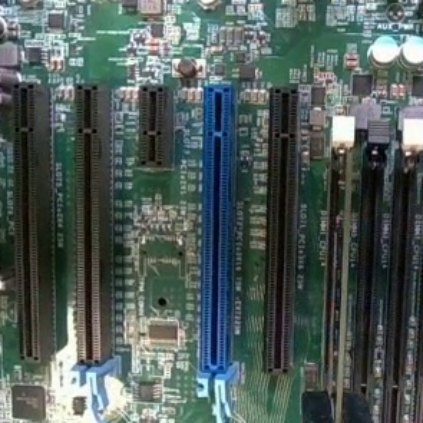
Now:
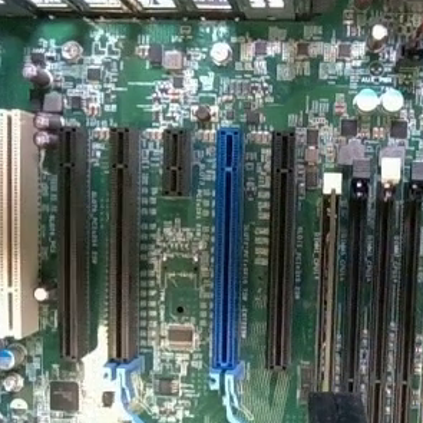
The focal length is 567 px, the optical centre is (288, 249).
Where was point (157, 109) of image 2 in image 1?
[132, 63]
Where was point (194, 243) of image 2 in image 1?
[178, 223]
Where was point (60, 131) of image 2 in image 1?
[15, 88]
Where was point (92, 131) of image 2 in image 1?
[55, 89]
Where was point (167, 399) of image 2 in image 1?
[148, 406]
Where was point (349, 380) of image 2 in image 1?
[361, 385]
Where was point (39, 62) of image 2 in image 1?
out of view
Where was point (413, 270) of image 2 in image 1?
out of view
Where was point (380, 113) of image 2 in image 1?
[400, 67]
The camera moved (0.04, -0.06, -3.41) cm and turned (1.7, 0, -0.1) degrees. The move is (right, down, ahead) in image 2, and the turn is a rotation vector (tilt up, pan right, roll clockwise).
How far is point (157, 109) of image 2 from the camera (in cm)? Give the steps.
Match in image 1: (132, 63)
Lens distortion: small
Without the rotation = (132, 63) rotated by (-1.7, 0, 0.1) degrees = (134, 81)
Shift in y = 81 − 109 = -28 px
Pixels from centre = 81 − 249 = -168 px
Depth = (focal length × move down − pixels from centre × move ahead) / shift = (567 × (-0.06) − (-168) × (-3.41)) / (-28) = (-34.02 − 572.88) / (-28) = -606.9 / (-28) = 21.7 cm
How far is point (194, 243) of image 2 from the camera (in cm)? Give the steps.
Match in image 1: (178, 223)
Lens distortion: small
Without the rotation = (178, 223) rotated by (-1.7, 0, 0.1) degrees = (178, 240)
Shift in x = 178 − 194 = -16 px
Pixels from centre = 178 − 288 = -110 px
Depth = (focal length × move right − pixels from centre × move ahead) / shift = (567 × 0.04 − (-110) × (-3.41)) / (-16) = (22.68 − 375.1) / (-16) = -352.42 / (-16) = 22.0 cm
